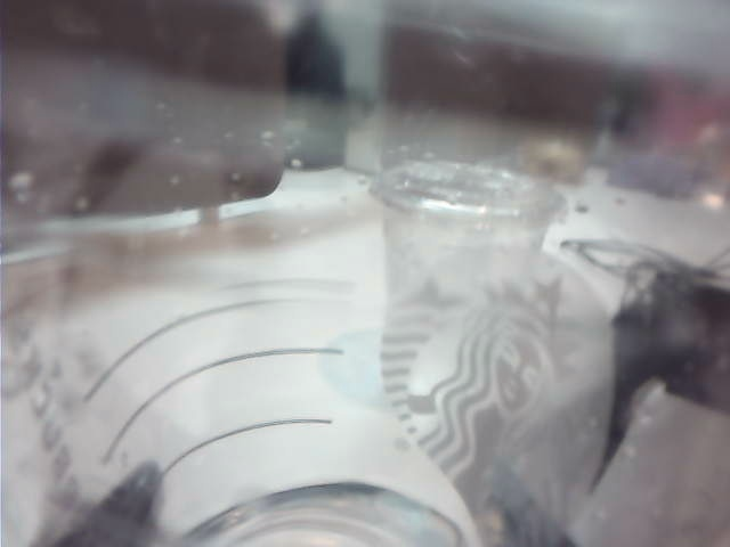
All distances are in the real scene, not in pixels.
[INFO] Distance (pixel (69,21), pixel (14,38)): 41 mm
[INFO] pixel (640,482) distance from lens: 215 mm
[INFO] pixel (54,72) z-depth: 391 mm
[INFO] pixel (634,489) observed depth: 212 mm
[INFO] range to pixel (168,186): 507 mm
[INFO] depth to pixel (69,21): 382 mm
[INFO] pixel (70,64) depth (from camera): 396 mm
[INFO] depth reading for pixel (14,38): 359 mm
